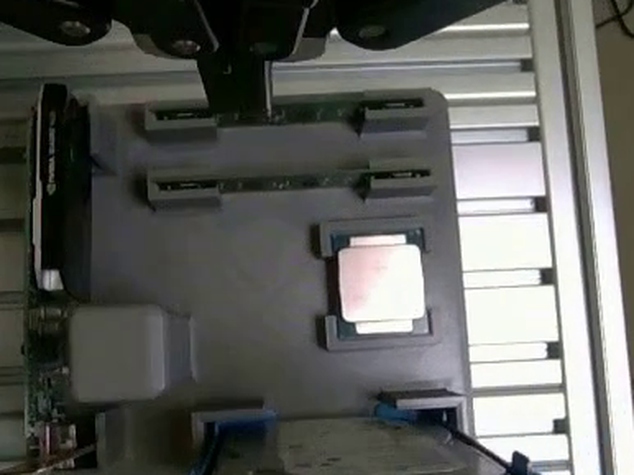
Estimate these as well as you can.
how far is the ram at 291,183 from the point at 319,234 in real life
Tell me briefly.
About 3.0cm.

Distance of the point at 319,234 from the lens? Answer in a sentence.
It's about 34.1cm away.

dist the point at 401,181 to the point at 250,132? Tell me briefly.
Close to 8.5cm.

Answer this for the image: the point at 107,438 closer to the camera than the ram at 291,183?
yes

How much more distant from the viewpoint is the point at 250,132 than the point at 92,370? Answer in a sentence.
That's about 15.7cm.

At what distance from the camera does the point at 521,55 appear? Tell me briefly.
Approximately 37.3cm.

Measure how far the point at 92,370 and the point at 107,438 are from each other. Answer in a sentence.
I'd say 11.4cm.

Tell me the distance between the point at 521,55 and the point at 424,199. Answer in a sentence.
It comes to 10.5cm.

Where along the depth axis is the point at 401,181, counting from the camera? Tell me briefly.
Maybe 32.6cm.

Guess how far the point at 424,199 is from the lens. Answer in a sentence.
It's about 34.7cm away.

